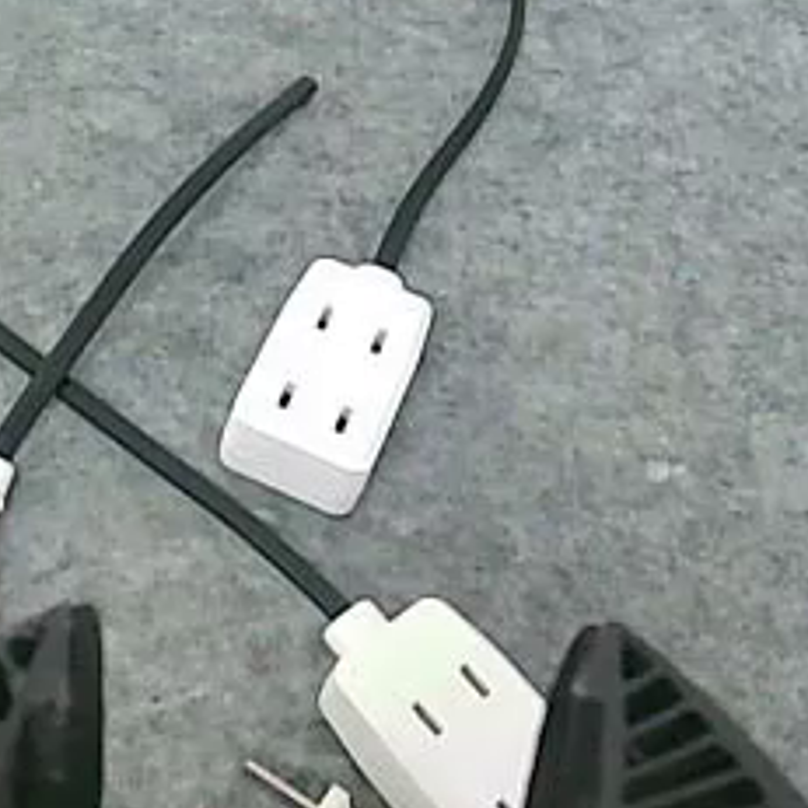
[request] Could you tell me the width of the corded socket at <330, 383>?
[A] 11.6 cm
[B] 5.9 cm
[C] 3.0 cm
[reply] [C] 3.0 cm
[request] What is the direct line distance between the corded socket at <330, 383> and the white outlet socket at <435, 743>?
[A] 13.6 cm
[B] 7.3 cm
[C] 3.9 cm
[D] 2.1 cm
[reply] [B] 7.3 cm
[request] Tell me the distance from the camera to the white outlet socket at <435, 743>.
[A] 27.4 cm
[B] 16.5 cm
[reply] [A] 27.4 cm
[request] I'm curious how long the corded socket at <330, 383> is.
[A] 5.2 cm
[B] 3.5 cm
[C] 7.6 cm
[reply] [A] 5.2 cm
